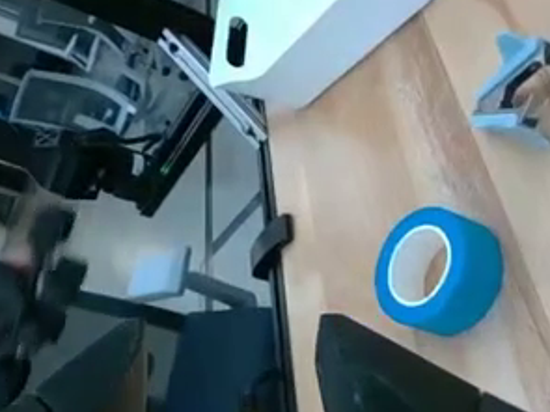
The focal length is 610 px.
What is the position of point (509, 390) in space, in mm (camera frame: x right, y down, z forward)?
(102, 82, 283)

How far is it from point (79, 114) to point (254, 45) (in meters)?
3.118

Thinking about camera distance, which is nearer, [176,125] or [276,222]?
[276,222]

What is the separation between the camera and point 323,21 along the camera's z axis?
43.4 centimetres

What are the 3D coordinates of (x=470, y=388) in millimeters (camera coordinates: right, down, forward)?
(24, 23, 79)

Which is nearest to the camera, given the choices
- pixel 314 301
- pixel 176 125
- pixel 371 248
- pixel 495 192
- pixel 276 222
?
pixel 495 192

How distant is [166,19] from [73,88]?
117.20 inches

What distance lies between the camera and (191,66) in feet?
1.954

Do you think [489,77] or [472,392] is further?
[489,77]

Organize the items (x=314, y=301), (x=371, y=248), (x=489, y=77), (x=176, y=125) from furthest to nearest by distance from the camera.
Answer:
(x=176, y=125), (x=314, y=301), (x=371, y=248), (x=489, y=77)

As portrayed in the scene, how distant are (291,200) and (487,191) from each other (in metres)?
0.197

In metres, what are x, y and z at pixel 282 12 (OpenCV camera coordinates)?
(0.004, -0.166, 0.536)

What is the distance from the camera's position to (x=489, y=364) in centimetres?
29.7

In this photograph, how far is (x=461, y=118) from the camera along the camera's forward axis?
36.7 centimetres

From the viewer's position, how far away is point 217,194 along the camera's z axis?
290.3 cm

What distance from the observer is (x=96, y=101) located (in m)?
3.409

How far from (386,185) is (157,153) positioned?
441 millimetres

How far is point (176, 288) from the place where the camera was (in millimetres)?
1066

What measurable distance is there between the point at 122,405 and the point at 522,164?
0.935 ft

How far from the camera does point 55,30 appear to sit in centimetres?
397.2

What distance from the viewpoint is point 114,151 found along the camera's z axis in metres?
0.768

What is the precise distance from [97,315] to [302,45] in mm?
962

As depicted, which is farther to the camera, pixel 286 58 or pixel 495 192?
pixel 286 58
